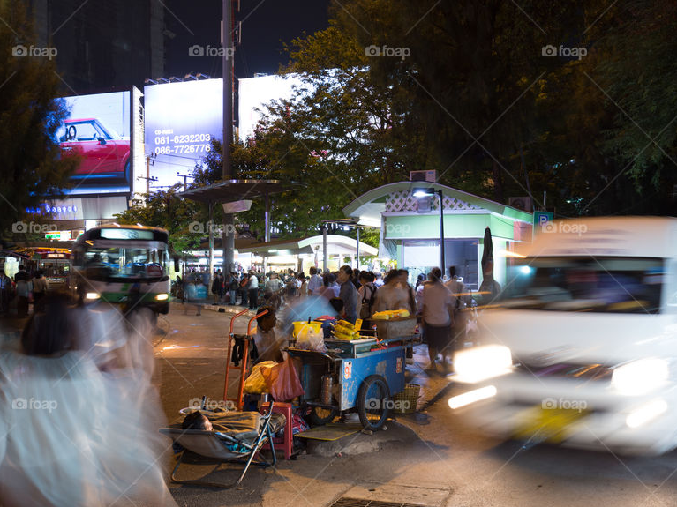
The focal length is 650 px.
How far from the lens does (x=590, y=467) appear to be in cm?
563

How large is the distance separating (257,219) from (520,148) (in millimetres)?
22159

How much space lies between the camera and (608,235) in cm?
660

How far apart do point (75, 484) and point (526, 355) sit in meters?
4.23

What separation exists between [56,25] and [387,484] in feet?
284

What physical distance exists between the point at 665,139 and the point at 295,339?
8.17 meters

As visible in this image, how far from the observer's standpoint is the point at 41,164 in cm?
2758

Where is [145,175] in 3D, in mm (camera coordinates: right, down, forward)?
(-18241, -7356, 62138)

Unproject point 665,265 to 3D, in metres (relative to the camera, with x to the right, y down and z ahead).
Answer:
(3.09, 0.12, 5.98)

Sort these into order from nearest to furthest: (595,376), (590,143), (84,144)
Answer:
(595,376)
(590,143)
(84,144)

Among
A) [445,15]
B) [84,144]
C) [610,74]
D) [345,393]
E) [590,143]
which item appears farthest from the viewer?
[84,144]

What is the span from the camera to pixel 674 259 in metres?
6.03

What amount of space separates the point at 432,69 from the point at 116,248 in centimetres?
1135

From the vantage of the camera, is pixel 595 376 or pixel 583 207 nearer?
pixel 595 376

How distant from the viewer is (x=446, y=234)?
21.4 meters

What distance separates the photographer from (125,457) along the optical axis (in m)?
3.86

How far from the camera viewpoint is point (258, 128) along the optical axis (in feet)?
137

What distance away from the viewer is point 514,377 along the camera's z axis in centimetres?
597

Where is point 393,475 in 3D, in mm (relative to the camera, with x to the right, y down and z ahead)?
(478, 1934, 5632)

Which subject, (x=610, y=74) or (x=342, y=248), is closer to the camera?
(x=610, y=74)

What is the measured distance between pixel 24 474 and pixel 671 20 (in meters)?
10.3

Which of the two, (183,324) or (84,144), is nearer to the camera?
(183,324)

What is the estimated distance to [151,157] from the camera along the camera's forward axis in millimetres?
60221
